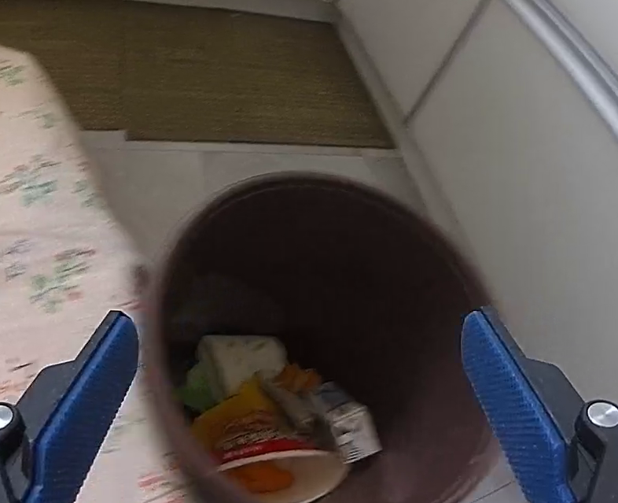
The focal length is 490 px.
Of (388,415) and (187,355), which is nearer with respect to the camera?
(388,415)

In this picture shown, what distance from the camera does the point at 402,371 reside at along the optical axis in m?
0.441

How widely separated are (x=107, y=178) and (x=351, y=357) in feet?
1.343

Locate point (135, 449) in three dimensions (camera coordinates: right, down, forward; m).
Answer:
(-0.097, 0.115, 0.248)

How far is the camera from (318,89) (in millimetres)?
900

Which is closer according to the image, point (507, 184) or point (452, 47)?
point (507, 184)

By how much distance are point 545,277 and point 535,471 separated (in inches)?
21.11

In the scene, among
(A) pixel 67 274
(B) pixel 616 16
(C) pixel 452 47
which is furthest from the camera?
(C) pixel 452 47

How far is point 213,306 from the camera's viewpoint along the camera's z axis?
465mm

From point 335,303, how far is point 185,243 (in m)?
0.209

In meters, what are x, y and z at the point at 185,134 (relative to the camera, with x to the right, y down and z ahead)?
(-0.194, -0.180, 0.724)

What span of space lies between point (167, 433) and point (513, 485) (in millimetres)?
555

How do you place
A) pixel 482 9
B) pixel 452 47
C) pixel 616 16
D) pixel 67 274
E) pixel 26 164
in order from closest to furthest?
pixel 67 274
pixel 26 164
pixel 616 16
pixel 482 9
pixel 452 47

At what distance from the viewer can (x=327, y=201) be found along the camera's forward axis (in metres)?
0.378

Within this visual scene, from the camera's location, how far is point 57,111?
366 mm

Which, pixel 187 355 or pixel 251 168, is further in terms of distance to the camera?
pixel 251 168

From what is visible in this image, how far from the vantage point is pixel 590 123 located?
0.466 meters

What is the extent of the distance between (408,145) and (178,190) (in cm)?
40.6

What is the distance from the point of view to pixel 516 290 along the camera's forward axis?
0.591 meters

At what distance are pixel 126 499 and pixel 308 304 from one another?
0.288m

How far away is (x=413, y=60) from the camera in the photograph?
2.456 ft

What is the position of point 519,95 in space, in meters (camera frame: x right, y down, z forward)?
(0.273, -0.193, 0.559)

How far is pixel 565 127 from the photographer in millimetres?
499
